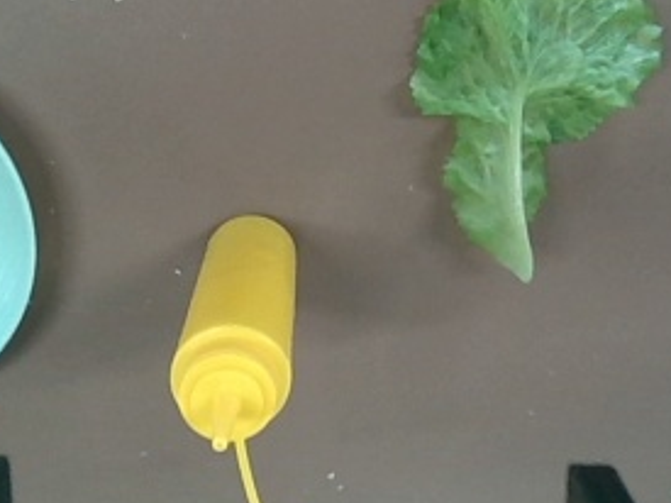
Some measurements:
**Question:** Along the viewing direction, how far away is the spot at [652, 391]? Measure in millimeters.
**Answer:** 547 millimeters

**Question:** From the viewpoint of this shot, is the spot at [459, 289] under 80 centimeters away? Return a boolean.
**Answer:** True

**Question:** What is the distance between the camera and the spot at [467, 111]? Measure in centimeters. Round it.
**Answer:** 46 centimeters

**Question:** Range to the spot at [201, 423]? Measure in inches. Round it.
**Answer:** 15 inches

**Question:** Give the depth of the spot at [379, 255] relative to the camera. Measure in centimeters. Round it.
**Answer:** 51 centimeters

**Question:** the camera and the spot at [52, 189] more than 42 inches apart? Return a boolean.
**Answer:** False

